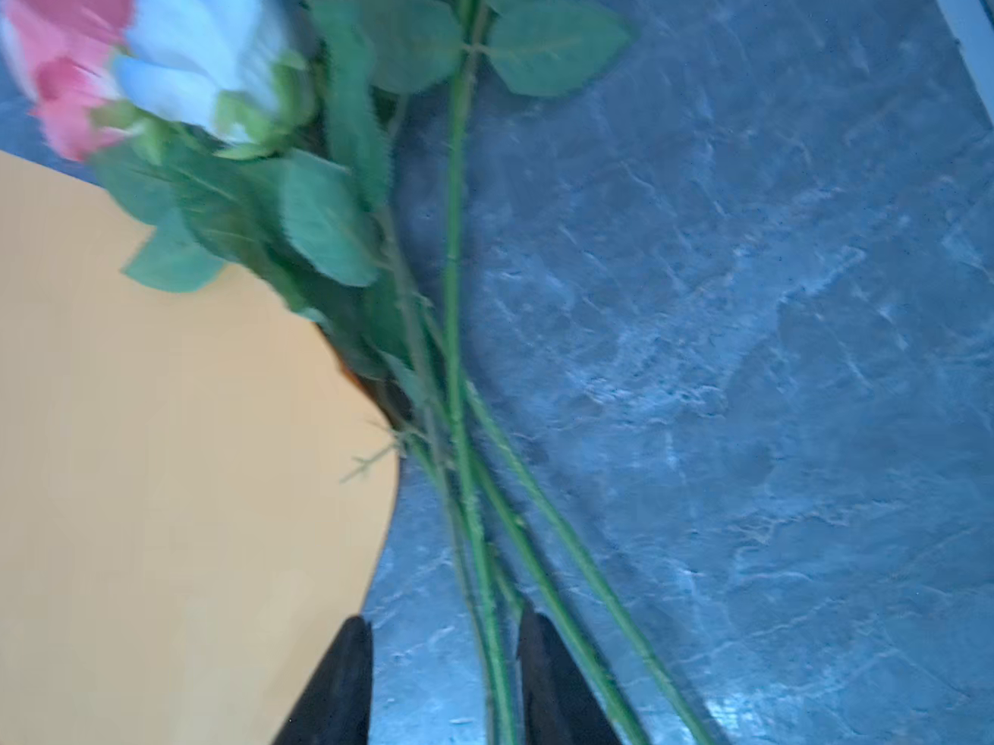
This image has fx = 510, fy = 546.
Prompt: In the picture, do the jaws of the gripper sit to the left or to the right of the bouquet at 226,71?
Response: right

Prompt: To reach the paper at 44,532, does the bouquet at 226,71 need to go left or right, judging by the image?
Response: left

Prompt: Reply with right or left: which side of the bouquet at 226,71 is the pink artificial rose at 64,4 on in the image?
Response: left

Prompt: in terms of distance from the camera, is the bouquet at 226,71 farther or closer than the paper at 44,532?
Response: closer

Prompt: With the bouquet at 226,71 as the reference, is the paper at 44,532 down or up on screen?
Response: down

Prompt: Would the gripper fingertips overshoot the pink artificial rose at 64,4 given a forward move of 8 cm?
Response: no

